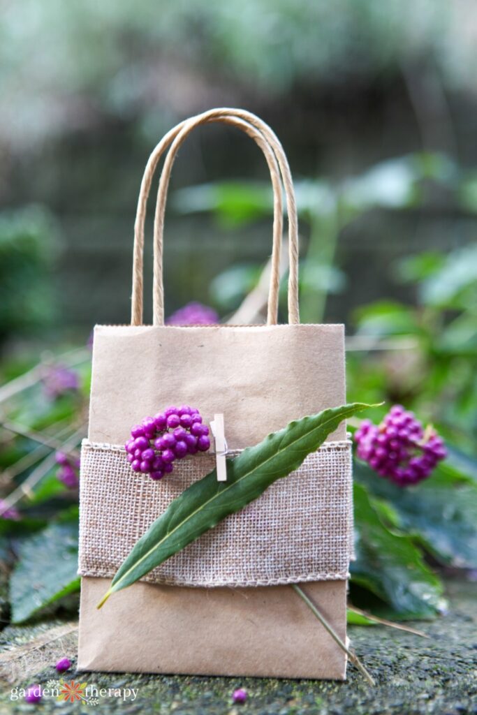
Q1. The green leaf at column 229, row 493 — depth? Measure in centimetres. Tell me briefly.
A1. Its depth is about 34.4 cm.

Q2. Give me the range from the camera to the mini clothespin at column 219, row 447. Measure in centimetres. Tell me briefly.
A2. Estimated at 34.5 cm.

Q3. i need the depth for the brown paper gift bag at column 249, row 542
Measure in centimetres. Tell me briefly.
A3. Looks like 34.8 cm.

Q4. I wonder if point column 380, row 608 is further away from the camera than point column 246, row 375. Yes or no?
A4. Yes.

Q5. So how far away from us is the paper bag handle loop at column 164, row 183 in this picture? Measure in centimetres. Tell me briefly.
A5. About 36.5 cm.

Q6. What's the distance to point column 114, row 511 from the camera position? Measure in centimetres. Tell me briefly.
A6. Approximately 35.5 cm.

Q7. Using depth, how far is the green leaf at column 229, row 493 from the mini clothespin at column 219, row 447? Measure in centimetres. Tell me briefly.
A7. Approximately 1.7 cm.

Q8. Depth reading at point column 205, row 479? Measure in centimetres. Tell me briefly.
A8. 34.6 cm from the camera.

